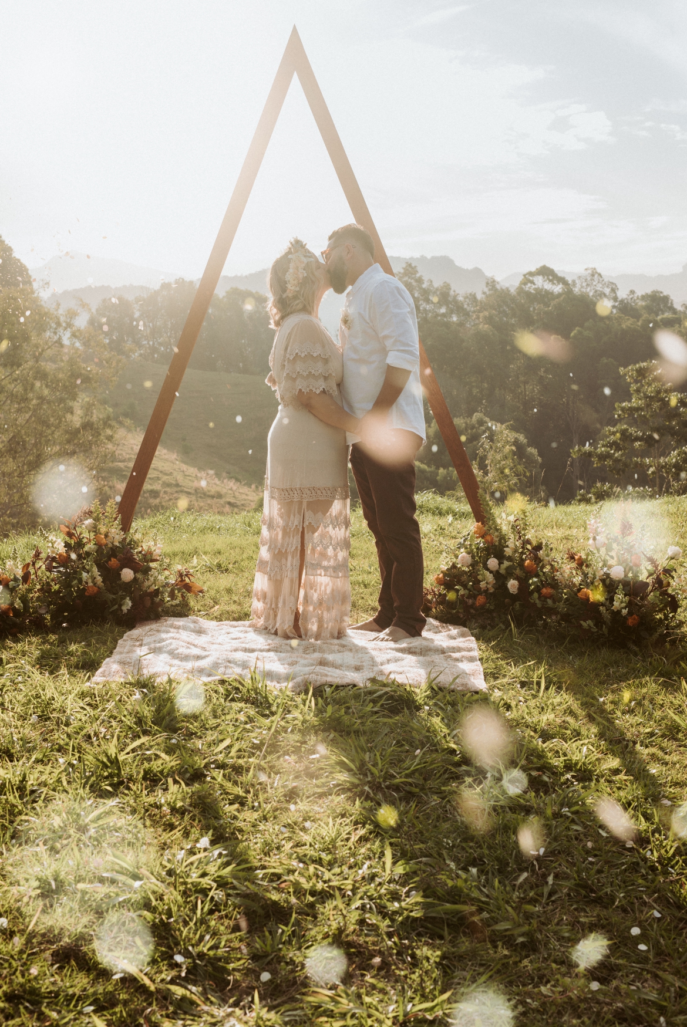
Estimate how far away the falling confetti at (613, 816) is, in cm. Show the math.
Endpoints: (598, 799), (633, 840)
Real size ≈ 19.1 cm
Apparent size = sqrt((633 - 598)^2 + (840 - 799)^2) = 54 px
Focal length ≈ 640 px
Distance from the camera = focal length * real size / apparent size = 640 * 19.1 / 54 = 226.4 cm
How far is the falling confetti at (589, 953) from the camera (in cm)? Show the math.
Endpoints: (576, 963), (605, 937)
Real size ≈ 10.5 cm
Apparent size = sqrt((605 - 576)^2 + (963 - 937)^2) = 39 px
Distance from the camera = focal length * real size / apparent size = 640 * 10.5 / 39 = 172.3 cm
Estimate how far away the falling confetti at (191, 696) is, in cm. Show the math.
Endpoints: (189, 679), (189, 714)
Real size ≈ 16.3 cm
Apparent size = 714 - 679 = 35 px
Distance from the camera = focal length * real size / apparent size = 640 * 16.3 / 35 = 298.1 cm
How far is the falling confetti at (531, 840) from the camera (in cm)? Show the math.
Endpoints: (531, 818), (531, 858)
Real size ≈ 13.1 cm
Apparent size = 858 - 818 = 40 px
Distance from the camera = focal length * real size / apparent size = 640 * 13.1 / 40 = 209.6 cm
